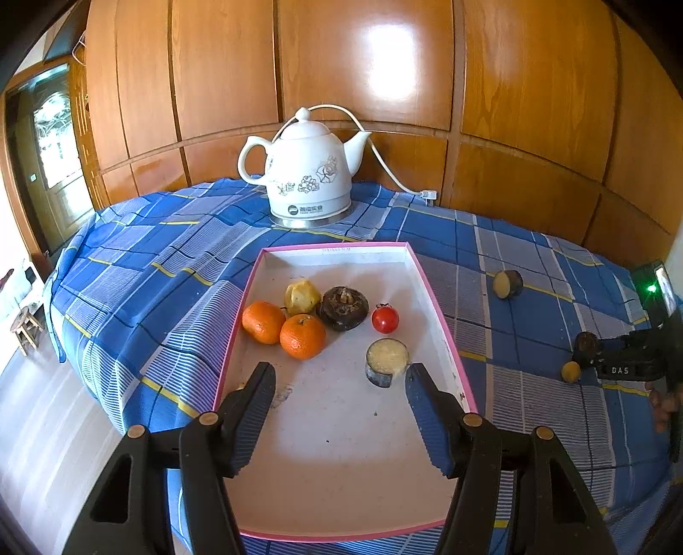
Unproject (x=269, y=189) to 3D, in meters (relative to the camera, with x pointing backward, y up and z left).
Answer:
(-0.411, 0.184, 0.120)

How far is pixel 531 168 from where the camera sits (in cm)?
38.8

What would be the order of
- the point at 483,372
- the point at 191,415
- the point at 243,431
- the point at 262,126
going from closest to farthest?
the point at 243,431
the point at 191,415
the point at 483,372
the point at 262,126

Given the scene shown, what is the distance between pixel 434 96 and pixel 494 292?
39.4cm

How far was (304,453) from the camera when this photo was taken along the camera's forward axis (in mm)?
168

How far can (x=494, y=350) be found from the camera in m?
0.236

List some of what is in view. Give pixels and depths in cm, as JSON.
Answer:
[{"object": "dark brown fruit", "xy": [342, 308], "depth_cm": 24.6}, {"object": "yellow fruit", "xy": [302, 297], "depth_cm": 25.2}, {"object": "white kettle", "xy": [305, 179], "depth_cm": 37.3}, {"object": "cloth", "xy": [128, 308], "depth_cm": 27.9}, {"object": "pink-rimmed white tray", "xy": [439, 316], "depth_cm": 23.0}, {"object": "small red tomato", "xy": [385, 319], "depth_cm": 23.9}]

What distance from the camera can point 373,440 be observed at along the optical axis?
0.573ft

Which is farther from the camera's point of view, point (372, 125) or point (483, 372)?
point (372, 125)

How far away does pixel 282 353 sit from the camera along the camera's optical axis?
237mm

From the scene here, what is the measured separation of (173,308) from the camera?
0.909 ft

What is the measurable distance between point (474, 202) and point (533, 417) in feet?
1.529

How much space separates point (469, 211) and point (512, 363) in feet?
1.320

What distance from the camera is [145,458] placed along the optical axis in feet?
0.161

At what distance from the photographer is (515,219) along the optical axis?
47.4 cm

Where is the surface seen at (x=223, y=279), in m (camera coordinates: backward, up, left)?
(-0.300, 0.022, 0.142)

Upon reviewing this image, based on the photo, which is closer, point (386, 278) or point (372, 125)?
point (386, 278)
